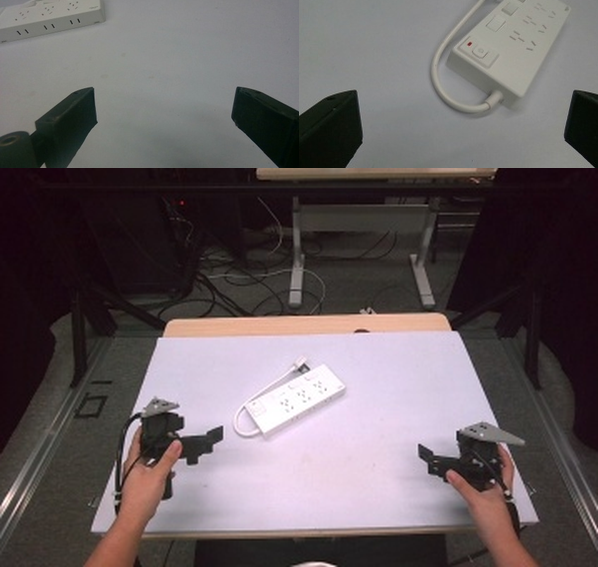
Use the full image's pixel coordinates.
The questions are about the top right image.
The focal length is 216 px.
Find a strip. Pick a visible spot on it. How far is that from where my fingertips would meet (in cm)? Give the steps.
Where the fingertips would meet: pixel (468, 100), depth ≈ 11.2 cm
Strip: pixel (511, 42), depth ≈ 24.5 cm
Forward = object depth − fingertip depth = 24.5 − 11.2 = 13.3 cm
Right of the fingertips ≈ 6.1 cm
Down from the fingertips ≈ -6.4 cm
Straight-line distance = √(forward² + right² + down²) = √(13.3² + 6.1² + (-6.4)²) = 16.0 cm
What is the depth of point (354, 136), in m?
0.087
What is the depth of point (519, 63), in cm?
23.0
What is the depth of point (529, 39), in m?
0.256
